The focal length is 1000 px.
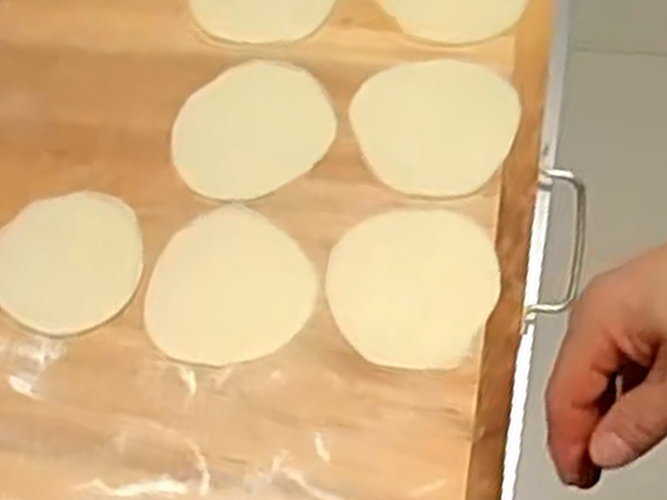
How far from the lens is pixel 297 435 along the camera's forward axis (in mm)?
554

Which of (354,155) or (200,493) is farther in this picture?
(354,155)

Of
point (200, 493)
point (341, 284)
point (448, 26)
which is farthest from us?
point (448, 26)

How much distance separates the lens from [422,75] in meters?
0.653

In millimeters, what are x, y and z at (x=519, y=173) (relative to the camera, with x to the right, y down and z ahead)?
(107, -44, 618)

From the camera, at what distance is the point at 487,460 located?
21.38 inches

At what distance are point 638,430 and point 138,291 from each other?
0.971 feet

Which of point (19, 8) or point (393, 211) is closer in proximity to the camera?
point (393, 211)

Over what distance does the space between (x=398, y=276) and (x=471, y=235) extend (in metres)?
0.048

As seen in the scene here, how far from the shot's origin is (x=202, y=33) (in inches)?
26.41

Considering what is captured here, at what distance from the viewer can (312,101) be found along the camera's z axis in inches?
25.37

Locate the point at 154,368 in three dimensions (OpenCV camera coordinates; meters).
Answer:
(-0.104, 0.069, 0.574)

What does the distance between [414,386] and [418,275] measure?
7.1cm

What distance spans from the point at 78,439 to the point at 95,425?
0.013m

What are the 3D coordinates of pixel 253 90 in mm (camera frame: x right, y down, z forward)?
(-52, -101, 653)

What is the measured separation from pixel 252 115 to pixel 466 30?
0.475 feet

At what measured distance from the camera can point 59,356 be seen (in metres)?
0.580

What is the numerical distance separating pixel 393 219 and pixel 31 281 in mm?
222

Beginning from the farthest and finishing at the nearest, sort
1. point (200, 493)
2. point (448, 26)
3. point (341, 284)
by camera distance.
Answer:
1. point (448, 26)
2. point (341, 284)
3. point (200, 493)

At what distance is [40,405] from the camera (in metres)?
0.567

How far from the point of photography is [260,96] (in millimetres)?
650

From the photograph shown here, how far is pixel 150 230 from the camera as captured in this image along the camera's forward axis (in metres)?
0.610
